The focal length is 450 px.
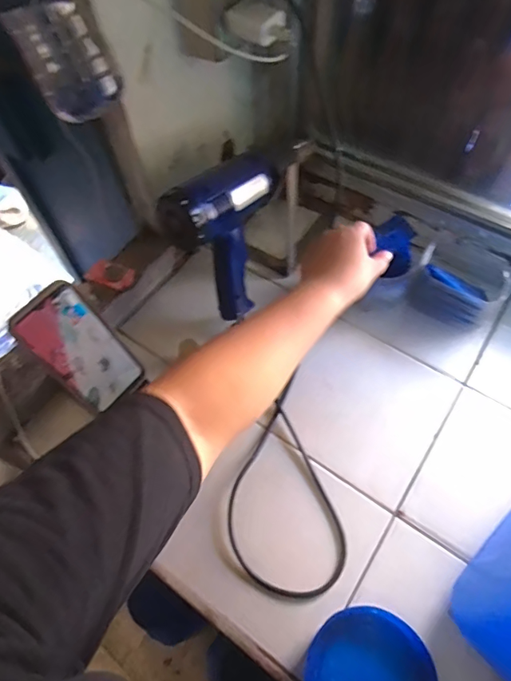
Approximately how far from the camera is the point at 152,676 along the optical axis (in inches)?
41.74

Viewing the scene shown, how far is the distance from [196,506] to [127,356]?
190mm

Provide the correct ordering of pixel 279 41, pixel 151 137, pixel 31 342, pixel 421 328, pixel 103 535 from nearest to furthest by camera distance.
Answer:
pixel 103 535
pixel 31 342
pixel 279 41
pixel 151 137
pixel 421 328

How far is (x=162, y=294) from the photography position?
0.683 m

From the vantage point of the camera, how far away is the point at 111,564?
0.221m

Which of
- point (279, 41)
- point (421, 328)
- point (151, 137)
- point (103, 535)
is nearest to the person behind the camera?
point (103, 535)

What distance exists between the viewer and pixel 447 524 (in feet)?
1.646

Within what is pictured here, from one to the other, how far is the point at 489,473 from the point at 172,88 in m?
0.594

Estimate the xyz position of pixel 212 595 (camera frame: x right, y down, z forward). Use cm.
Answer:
(-4.6, 27.5, 48.1)

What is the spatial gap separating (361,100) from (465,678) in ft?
2.440

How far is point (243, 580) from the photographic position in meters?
0.491

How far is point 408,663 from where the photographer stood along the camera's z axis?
1.429 feet

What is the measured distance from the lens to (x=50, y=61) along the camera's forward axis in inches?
17.17

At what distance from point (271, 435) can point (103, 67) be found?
43.1 cm

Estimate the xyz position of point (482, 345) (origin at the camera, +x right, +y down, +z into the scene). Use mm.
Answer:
(312, 7, 621)

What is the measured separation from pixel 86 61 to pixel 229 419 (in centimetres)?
35.4

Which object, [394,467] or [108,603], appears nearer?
[108,603]

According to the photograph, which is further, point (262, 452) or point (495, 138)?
point (495, 138)

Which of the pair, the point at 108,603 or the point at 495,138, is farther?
the point at 495,138

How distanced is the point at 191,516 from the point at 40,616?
1.094ft

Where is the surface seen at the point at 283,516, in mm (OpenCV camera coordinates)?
(32, 203, 518)

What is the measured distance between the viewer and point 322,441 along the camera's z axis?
57.2 cm

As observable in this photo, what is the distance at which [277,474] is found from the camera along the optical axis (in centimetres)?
53.4
